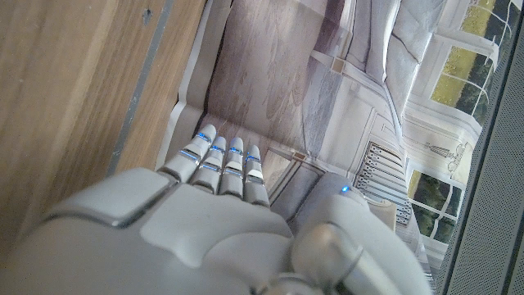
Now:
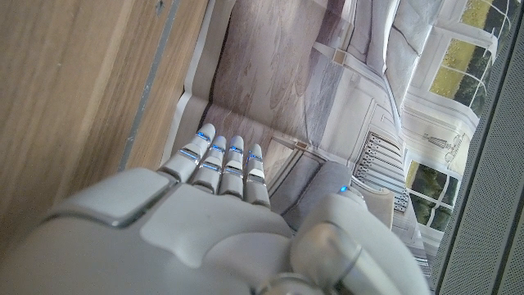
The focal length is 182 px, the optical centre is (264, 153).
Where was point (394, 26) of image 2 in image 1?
[393, 34]
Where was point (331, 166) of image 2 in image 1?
[330, 178]
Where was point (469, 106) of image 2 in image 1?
[471, 114]
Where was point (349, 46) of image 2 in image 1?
[347, 54]
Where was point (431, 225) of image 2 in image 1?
[435, 237]
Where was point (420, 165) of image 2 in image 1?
[422, 175]
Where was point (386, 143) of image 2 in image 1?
[386, 154]
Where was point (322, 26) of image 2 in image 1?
[320, 34]
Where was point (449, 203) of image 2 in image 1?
[453, 214]
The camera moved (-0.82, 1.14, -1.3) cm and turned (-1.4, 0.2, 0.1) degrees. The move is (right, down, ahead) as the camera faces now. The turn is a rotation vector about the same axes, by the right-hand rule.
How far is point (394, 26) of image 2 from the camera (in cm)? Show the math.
Same point in image 1: (393, 34)
Lens distortion: small, but non-square pixels can throw off triangulation
Estimated depth ≈ 49.7 cm
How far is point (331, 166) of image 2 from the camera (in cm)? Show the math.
Same point in image 1: (330, 178)
Lens distortion: small
Corrected for the turn = (330, 178) rotated by (1.4, -0.2, -0.1) degrees = (329, 173)
Parallax in y = 173 − 166 = 7 px, too small to triangulate
Estimated depth ≈ 39.4 cm
